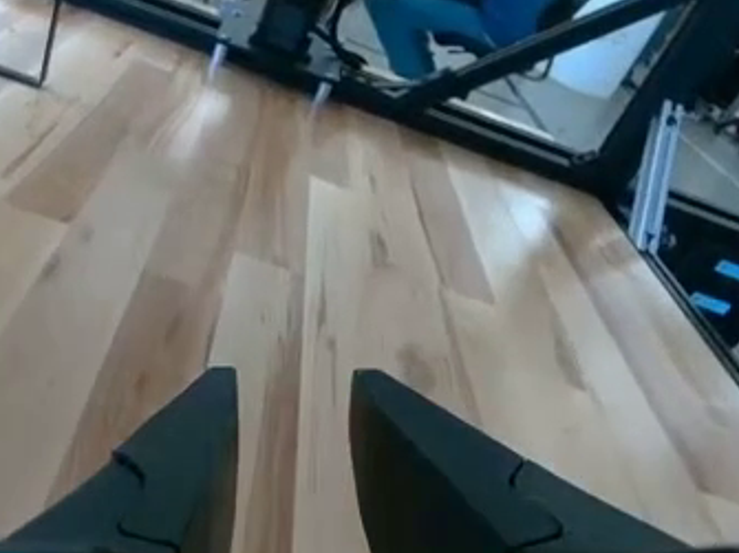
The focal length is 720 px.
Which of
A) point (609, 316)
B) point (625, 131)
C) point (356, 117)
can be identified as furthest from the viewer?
point (625, 131)

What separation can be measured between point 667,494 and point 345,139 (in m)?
0.381

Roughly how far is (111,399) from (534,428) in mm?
223

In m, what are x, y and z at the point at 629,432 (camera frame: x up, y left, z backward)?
(-0.088, -0.143, -0.430)

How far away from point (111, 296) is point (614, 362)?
32.9cm

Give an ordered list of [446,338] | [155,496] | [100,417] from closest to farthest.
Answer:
[155,496] → [100,417] → [446,338]

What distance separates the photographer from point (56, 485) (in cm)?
23.4

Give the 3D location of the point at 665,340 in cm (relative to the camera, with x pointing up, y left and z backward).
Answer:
(-4.7, -21.0, -56.3)

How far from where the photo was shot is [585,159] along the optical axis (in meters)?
0.809

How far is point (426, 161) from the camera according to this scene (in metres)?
0.685

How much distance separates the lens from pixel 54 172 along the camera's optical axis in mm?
395

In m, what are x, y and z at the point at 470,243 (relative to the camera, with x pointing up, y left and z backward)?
(0.025, -0.074, -0.565)

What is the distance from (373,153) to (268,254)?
0.819 feet

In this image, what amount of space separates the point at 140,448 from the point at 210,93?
57.1 centimetres

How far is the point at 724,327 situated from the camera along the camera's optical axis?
89.3cm

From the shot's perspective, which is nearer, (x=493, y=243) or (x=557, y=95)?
(x=493, y=243)

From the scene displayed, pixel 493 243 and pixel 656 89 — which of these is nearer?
pixel 493 243

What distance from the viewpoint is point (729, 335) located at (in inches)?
35.49

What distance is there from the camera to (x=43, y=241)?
340mm

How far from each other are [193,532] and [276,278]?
34.7 cm

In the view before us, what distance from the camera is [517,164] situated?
2.591 ft

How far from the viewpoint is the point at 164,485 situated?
66mm

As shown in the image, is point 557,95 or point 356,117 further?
point 557,95
